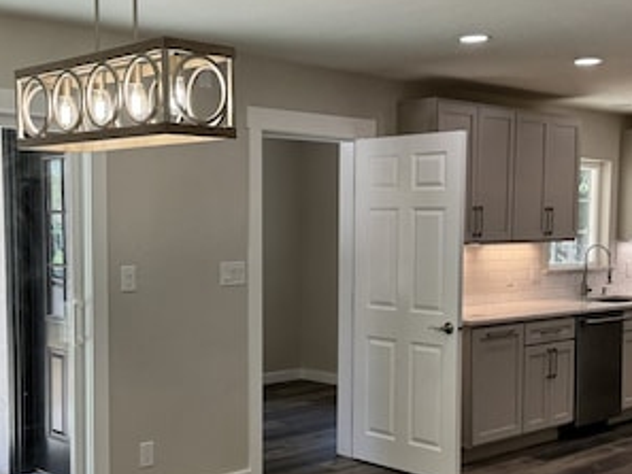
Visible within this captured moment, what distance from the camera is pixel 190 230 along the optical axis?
4974mm

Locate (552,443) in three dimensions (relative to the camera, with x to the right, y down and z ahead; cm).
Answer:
(162, 142, 638)

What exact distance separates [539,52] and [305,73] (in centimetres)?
133

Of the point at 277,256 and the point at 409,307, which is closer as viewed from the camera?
the point at 409,307

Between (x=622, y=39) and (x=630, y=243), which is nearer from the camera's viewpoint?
(x=622, y=39)

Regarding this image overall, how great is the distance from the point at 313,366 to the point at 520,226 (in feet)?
9.80

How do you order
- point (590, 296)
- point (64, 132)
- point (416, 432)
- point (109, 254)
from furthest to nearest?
1. point (590, 296)
2. point (416, 432)
3. point (109, 254)
4. point (64, 132)

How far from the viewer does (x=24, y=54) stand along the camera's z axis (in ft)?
14.3

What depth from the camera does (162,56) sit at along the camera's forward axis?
2.37 meters

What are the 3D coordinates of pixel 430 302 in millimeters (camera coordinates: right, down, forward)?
(662, 384, 5407)

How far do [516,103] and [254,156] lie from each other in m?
2.60

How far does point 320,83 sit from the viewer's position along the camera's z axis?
18.5 feet

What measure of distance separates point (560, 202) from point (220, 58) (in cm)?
480

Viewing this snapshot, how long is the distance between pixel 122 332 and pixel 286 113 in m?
1.61

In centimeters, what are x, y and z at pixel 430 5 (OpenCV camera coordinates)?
(49, -99, 408)

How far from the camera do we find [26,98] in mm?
2814

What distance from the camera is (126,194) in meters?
4.69

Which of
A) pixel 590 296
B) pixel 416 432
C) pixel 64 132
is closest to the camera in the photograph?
pixel 64 132

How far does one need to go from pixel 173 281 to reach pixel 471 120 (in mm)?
2367

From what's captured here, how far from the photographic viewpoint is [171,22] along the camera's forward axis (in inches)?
175

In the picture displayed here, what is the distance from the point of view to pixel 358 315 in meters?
5.85

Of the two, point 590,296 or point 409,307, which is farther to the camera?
point 590,296

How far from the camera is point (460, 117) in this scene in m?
6.08
